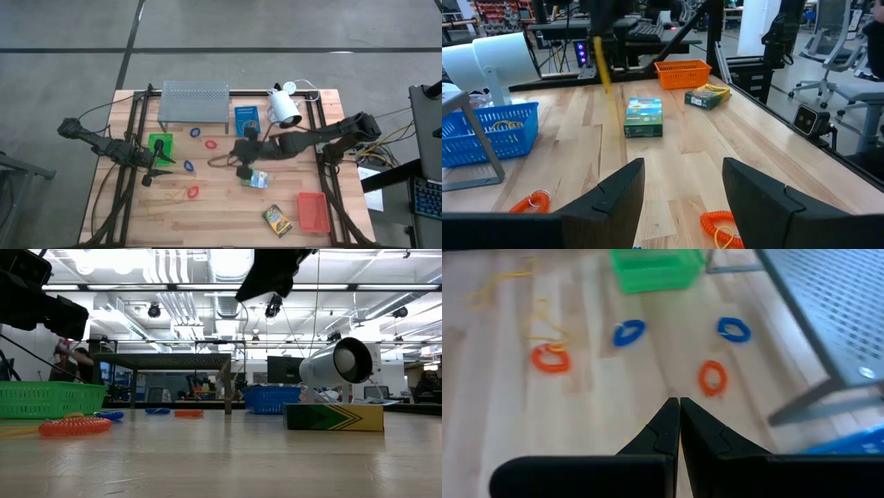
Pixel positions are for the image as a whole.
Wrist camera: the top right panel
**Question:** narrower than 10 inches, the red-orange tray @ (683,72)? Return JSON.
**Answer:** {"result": true}

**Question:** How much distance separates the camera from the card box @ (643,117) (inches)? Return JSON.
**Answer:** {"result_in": 17}

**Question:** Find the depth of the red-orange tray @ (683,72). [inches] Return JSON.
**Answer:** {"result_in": 25}

